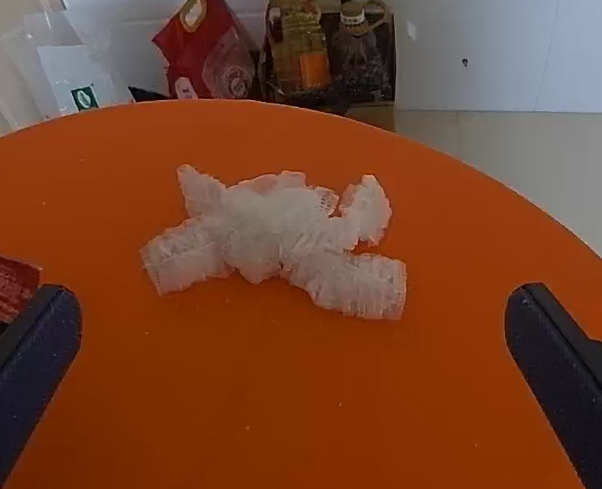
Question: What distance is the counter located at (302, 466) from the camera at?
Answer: Approx. 179mm

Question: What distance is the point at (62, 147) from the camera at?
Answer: Approx. 283mm

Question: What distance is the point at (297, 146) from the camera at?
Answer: Approx. 260mm

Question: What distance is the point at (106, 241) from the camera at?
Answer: Approx. 242mm

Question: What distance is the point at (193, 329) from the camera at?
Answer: Approx. 214mm

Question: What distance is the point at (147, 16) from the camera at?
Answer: Approx. 1087mm

